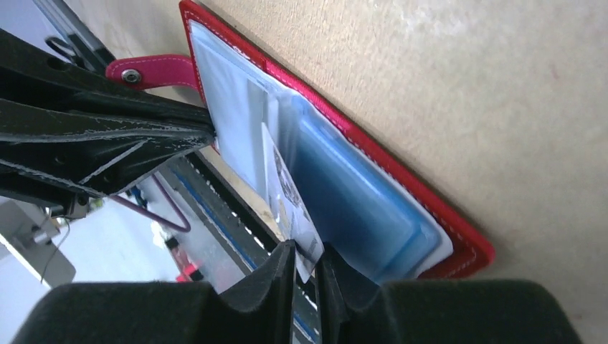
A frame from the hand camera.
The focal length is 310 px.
| depth diff the spot at pixel (151, 96) - the spot at pixel (338, 189) | 57 millimeters |
| the spot at pixel (386, 172) depth | 100 millimeters |
| the spot at pixel (555, 196) observed depth | 71 millimeters |
| the spot at pixel (225, 264) depth | 422 millimeters |
| the spot at pixel (73, 55) distance from viewpoint | 395 millimeters |
| the spot at pixel (510, 245) camera depth | 86 millimeters |
